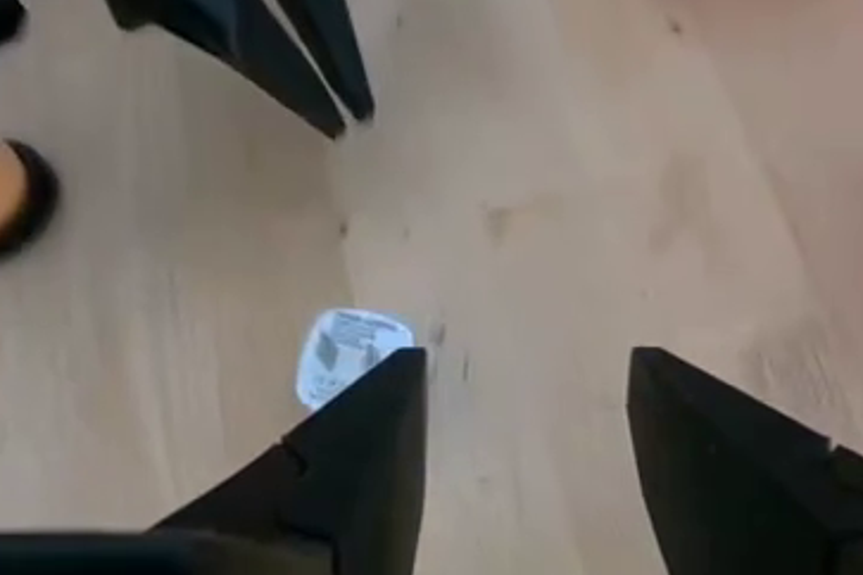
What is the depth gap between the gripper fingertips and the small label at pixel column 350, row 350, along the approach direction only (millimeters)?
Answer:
86 mm.
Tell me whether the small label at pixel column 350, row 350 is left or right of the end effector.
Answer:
Left.
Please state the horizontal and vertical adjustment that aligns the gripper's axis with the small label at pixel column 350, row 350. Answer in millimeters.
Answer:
Left: 38 mm, down: 42 mm.
